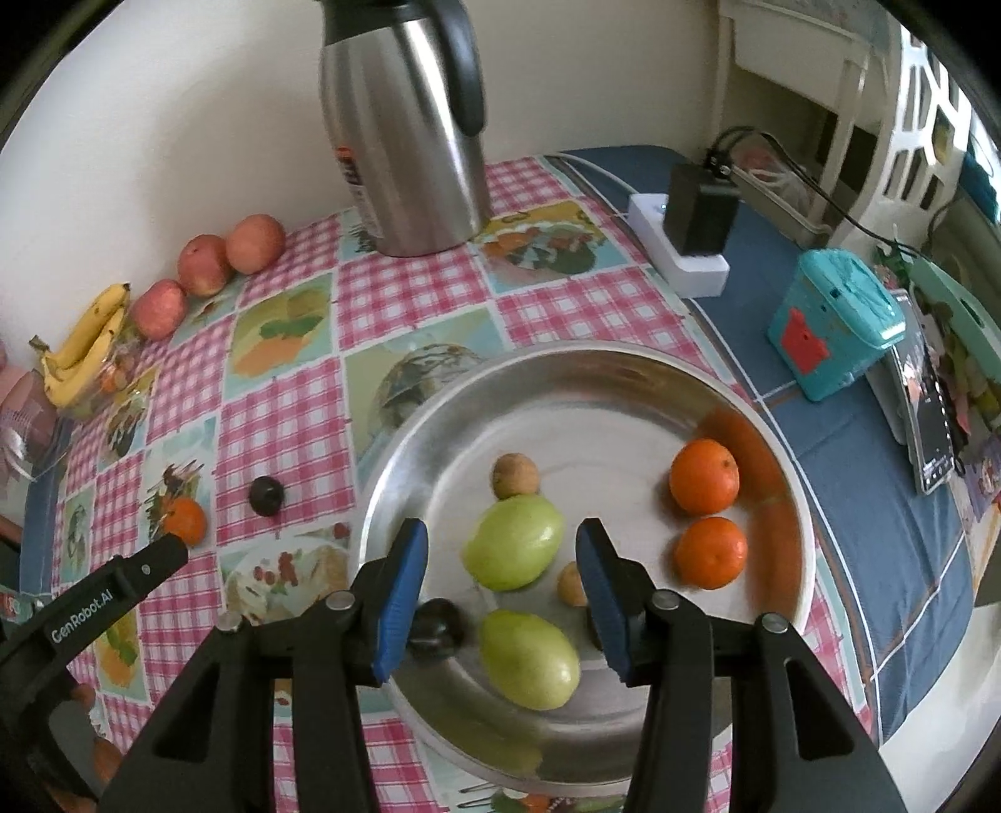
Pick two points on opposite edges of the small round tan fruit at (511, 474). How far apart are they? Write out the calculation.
Real size ≈ 2.5 cm
Endpoints: (491, 479), (538, 470)
Size in pixels = √((538 − 491)² + (479 − 470)²) = 48 px
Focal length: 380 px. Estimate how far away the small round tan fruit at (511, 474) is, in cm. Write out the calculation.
Distance from the camera = focal length × real size ÷ size in pixels = 380 × 2.5 ÷ 48 = 19.8 cm
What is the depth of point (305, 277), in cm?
32.9
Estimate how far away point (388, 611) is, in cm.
7.4
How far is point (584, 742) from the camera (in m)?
0.138
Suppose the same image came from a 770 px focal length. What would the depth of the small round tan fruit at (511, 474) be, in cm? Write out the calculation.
Distance from the camera = focal length × real size ÷ size in pixels = 770 × 2.5 ÷ 48 = 40.1 cm
